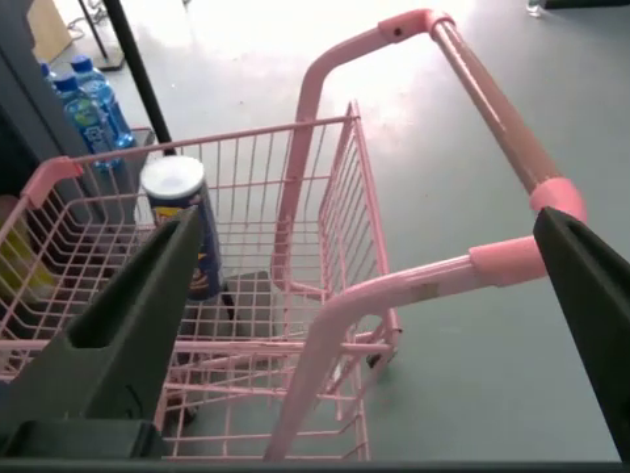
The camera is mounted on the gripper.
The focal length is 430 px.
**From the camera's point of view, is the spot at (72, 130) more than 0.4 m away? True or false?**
true

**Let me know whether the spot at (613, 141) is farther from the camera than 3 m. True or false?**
false

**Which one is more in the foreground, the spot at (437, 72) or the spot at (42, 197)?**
the spot at (42, 197)

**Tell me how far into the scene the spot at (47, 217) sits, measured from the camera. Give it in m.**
0.606 m

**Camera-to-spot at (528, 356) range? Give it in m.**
1.102 m

